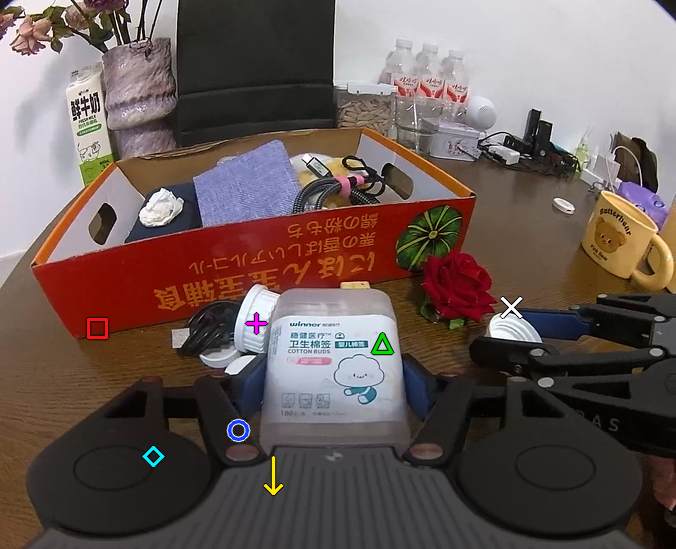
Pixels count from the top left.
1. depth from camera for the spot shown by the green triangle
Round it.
The distance between the lens and the spot shown by the green triangle is 0.14 m.
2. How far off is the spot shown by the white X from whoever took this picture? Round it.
From the look of it, the spot shown by the white X is 0.23 m from the camera.
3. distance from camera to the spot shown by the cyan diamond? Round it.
The spot shown by the cyan diamond lies at roughly 0.05 m from the camera.
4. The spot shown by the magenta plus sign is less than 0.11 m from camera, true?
no
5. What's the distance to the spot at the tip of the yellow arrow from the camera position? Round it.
The camera is separated from the spot at the tip of the yellow arrow by 0.05 m.
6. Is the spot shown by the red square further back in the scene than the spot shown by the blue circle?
yes
